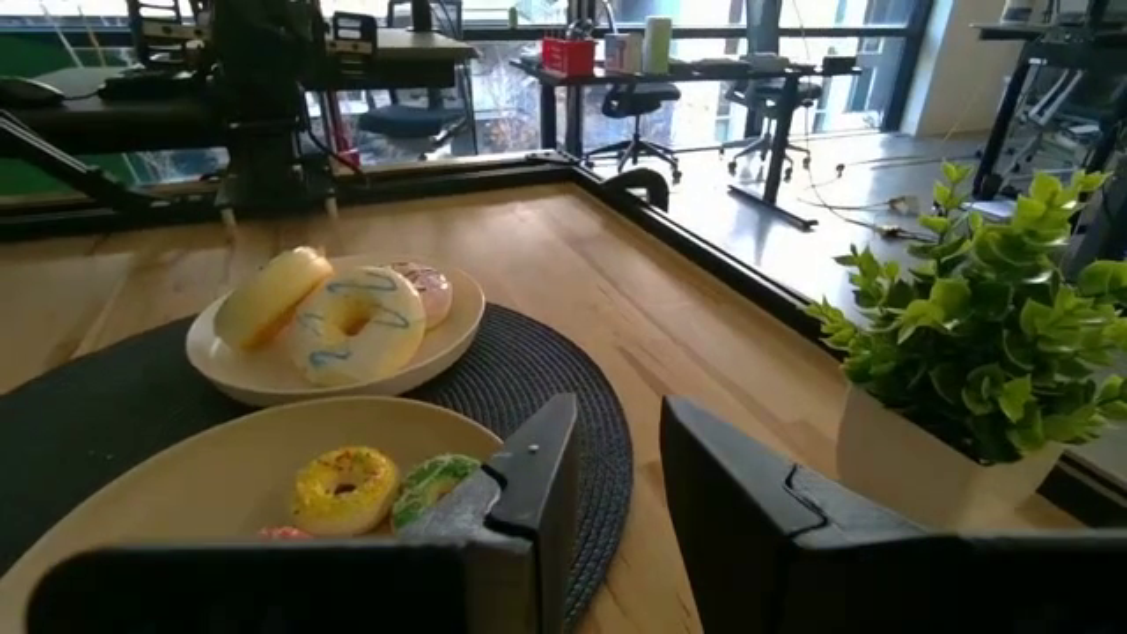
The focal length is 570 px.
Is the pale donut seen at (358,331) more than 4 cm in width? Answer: yes
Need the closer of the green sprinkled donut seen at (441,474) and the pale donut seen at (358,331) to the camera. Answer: green sprinkled donut
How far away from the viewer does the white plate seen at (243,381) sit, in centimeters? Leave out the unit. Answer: 35
